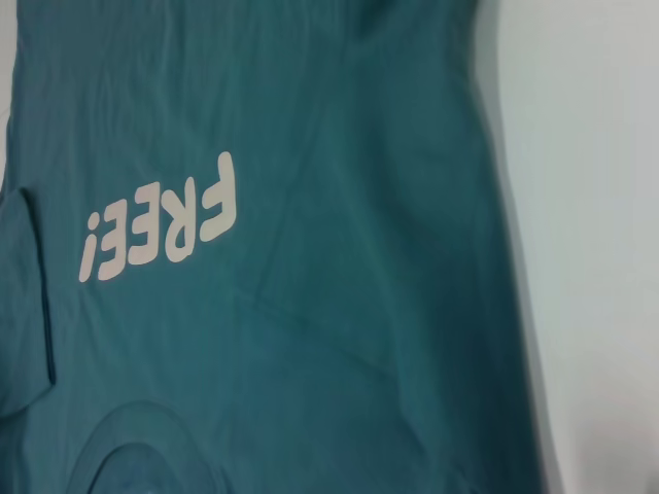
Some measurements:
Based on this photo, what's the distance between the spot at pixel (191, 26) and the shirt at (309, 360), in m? 0.245 meters
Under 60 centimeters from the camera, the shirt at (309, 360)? yep
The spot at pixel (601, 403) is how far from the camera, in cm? 20.1 centimeters
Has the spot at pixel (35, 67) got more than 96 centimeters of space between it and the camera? nope
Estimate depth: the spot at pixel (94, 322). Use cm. 42.9 centimeters
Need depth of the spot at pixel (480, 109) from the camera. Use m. 0.248 meters
